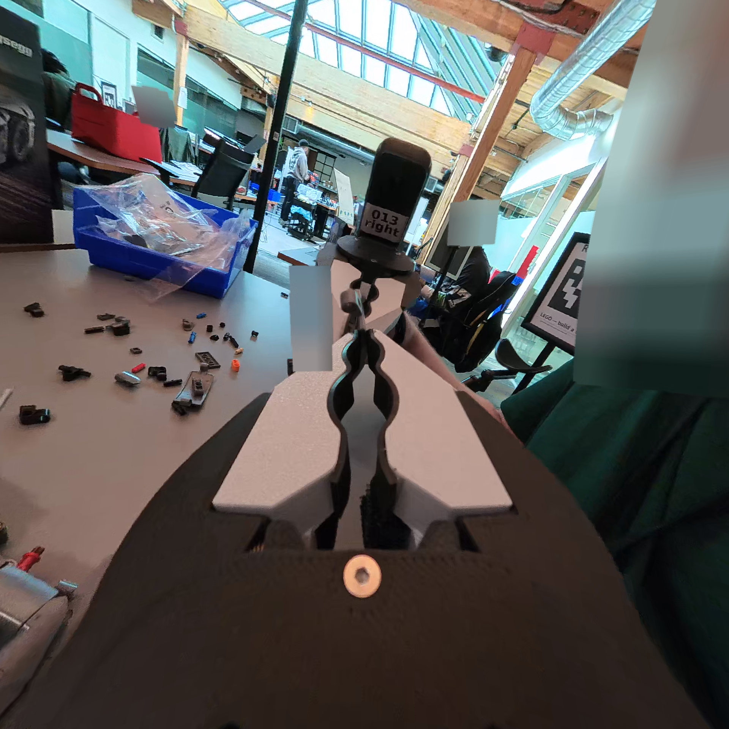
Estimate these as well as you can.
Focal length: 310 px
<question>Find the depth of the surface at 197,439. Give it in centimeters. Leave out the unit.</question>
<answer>26.6</answer>
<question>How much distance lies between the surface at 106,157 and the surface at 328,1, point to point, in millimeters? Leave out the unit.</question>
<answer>5142</answer>
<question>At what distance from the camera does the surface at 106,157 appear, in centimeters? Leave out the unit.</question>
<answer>183.4</answer>
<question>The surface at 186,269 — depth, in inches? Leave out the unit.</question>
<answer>18.0</answer>
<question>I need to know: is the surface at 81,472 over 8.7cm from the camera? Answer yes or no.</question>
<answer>yes</answer>
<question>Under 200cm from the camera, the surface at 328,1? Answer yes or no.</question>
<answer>no</answer>
